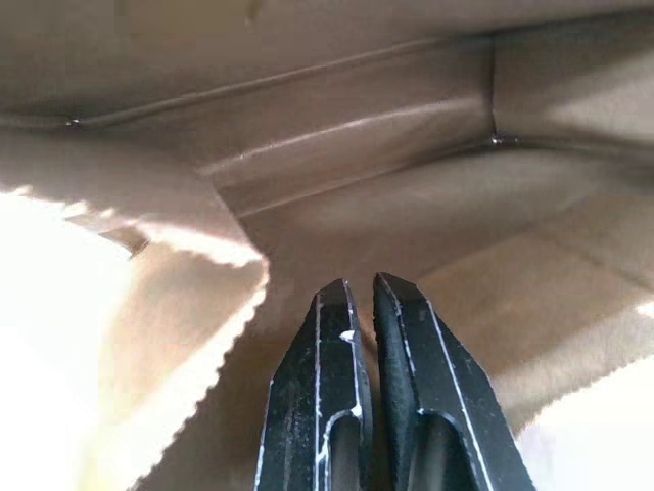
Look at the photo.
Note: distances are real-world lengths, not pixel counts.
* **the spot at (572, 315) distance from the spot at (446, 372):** 56 mm.
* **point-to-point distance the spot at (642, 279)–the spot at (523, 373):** 42 mm.
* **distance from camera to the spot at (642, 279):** 98 mm.
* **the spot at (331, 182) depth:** 154 mm.
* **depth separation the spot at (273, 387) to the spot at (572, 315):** 35 mm.
